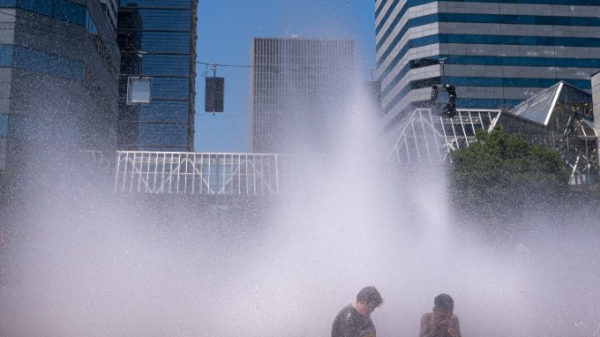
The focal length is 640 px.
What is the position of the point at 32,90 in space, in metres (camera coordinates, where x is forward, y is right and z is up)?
(44.43, -18.34, 5.34)

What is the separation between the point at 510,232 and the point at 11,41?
34918 millimetres

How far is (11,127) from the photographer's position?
141 ft

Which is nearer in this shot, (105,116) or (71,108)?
(71,108)

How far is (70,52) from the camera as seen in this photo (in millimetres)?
46489

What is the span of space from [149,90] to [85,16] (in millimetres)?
33008

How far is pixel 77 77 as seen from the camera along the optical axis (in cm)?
4664

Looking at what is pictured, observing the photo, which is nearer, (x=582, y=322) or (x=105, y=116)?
(x=582, y=322)

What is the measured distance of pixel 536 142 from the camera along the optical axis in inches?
1921

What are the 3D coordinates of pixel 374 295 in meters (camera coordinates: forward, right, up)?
(7.78, 0.91, -1.56)

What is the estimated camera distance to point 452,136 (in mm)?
50898

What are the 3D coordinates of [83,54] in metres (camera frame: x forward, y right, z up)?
(47.41, -15.85, 8.36)

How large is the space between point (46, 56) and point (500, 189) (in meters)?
32.1

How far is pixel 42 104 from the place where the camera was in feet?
148

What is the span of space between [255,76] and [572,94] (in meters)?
36.9

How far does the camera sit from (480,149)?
114ft

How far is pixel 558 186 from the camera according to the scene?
1307 inches

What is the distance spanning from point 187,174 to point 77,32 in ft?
43.7

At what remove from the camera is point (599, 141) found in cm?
4938

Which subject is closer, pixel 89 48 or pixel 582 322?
pixel 582 322

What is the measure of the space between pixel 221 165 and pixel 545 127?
85.4 feet

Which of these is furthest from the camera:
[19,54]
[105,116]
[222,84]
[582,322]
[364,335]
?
[105,116]

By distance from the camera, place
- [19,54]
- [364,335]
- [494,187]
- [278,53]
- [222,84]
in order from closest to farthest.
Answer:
[364,335] < [222,84] < [278,53] < [494,187] < [19,54]
